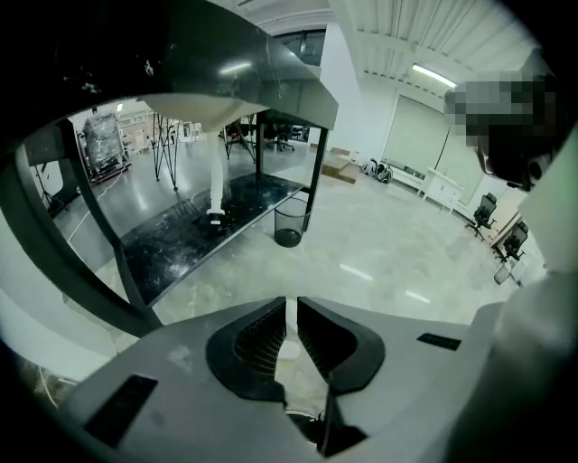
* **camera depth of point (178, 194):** 733 millimetres
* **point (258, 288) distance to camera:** 657 millimetres
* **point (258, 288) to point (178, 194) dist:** 790 millimetres
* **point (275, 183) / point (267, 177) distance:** 111 millimetres
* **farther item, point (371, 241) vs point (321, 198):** Point (321, 198)
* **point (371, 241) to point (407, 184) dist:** 4119 millimetres
